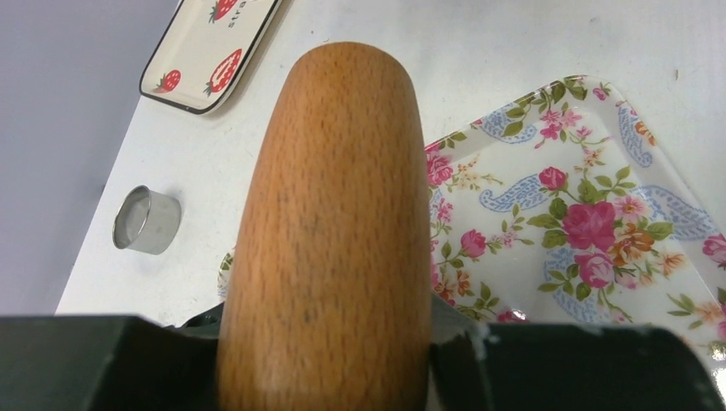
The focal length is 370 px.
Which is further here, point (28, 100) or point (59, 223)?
point (59, 223)

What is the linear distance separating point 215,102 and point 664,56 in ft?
1.231

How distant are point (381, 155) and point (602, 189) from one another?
162 millimetres

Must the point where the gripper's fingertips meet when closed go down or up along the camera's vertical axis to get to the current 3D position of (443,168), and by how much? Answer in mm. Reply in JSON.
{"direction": "up", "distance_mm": 44}

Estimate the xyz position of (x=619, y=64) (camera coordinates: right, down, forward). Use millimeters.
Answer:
(140, -79, 199)

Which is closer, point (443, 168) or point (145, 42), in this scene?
point (443, 168)

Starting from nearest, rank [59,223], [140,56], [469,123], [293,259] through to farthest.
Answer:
[293,259]
[469,123]
[59,223]
[140,56]

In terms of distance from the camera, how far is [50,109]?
518mm

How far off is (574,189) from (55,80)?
2.168ft

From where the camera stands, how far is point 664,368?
0.030 metres

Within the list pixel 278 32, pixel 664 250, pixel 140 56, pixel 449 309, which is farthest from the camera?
pixel 140 56

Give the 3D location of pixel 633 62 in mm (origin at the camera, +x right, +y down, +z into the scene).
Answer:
(146, -78, 195)

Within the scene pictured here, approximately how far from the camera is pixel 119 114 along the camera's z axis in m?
0.588

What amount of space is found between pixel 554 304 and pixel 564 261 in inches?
0.85

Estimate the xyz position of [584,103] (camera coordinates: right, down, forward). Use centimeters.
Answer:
(12.1, -5.8, 19.9)

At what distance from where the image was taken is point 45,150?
1.692 feet

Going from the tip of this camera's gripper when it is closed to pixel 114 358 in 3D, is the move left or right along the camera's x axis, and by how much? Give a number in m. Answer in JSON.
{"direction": "left", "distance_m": 0.017}

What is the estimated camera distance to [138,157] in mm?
507

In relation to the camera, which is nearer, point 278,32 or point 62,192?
point 278,32

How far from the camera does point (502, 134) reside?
0.218 metres

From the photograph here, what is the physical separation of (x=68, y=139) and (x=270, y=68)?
1.204ft

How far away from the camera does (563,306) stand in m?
0.176

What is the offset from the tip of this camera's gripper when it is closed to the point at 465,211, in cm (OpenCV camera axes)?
(6.7, -1.6, 6.9)

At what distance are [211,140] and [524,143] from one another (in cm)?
33.1

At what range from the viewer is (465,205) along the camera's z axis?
8.64 inches

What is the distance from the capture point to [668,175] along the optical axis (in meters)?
0.163

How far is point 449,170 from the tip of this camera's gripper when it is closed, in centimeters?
11.2
